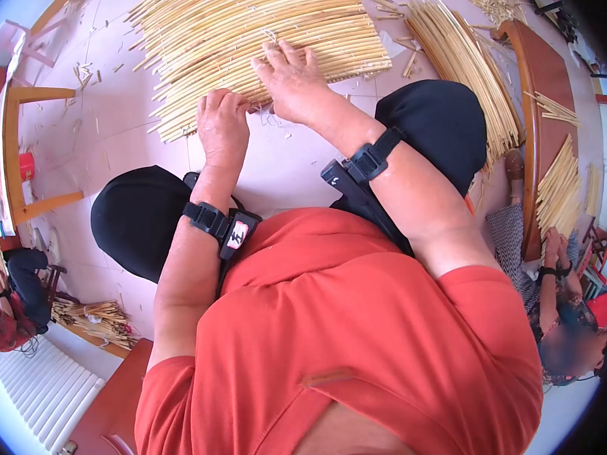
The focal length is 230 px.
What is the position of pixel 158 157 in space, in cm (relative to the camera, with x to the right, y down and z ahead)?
(-49.3, -23.8, 65.9)

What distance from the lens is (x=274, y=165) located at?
2.208 feet

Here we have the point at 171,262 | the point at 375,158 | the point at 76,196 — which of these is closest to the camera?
the point at 375,158

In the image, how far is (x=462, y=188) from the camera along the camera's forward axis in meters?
0.286

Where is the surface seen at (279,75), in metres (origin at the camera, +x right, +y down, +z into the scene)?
(-0.029, -0.204, 0.265)

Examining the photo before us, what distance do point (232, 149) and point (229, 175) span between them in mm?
38

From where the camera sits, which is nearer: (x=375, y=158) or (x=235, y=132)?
(x=375, y=158)

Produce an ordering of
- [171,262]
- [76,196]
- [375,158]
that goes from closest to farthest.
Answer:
[375,158] → [171,262] → [76,196]

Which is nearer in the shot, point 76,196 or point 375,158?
point 375,158

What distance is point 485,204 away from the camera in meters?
0.697

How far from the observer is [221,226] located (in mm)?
315

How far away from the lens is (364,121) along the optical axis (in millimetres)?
241

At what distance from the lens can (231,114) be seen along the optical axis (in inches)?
11.13

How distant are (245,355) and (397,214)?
0.765 ft

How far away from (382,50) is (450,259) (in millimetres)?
340

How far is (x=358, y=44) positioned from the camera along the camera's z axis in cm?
28.9

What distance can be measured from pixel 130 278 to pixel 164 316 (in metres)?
0.859

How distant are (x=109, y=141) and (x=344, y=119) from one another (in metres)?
0.898

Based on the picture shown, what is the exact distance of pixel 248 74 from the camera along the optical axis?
31.5 cm

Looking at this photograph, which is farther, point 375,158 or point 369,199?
point 369,199

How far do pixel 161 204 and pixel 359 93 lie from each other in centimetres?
59.1

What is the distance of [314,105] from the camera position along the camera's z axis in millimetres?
248

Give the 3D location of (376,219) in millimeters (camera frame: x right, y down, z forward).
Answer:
(107, -11, 329)
